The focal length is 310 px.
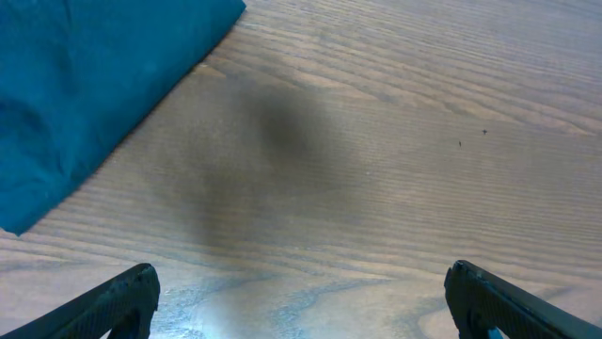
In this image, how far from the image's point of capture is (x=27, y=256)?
227 millimetres

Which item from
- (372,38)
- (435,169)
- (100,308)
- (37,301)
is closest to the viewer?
(100,308)

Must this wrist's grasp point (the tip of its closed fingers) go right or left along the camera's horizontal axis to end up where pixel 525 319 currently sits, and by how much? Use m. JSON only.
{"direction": "right", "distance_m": 0.048}

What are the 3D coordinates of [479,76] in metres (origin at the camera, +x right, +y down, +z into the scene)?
(0.211, -0.111, 0.364)

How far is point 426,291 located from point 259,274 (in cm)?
15.3

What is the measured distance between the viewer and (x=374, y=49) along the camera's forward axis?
345mm

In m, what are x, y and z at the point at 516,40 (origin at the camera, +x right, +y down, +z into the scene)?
(0.278, -0.168, 0.394)

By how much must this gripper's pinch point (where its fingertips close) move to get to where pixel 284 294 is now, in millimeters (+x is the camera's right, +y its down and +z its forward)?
(-15, 70, 159)

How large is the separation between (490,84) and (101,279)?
44.3 cm

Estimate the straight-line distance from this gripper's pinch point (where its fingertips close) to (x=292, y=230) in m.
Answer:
0.176

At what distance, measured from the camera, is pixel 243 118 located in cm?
29.2

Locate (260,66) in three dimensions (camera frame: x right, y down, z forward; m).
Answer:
(-0.044, -0.105, 0.311)

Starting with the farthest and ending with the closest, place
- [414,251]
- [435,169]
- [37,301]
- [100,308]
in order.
[435,169], [414,251], [37,301], [100,308]

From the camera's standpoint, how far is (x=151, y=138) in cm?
26.9

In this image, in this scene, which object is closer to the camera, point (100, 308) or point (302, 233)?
point (100, 308)

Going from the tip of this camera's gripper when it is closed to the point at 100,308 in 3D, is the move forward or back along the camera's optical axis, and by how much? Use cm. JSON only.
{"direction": "back", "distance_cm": 2.6}

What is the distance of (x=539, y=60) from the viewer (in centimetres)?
39.2

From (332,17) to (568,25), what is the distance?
0.347 metres

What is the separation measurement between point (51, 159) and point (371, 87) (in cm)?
29.2

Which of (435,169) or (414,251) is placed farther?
(435,169)

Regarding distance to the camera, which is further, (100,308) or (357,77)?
(357,77)

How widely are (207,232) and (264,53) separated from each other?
0.188 m

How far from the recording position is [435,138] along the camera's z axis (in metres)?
0.327

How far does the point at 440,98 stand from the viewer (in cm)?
34.3

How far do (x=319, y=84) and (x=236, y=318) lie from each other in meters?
0.232

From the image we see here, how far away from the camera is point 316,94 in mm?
314

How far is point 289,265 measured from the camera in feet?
0.857
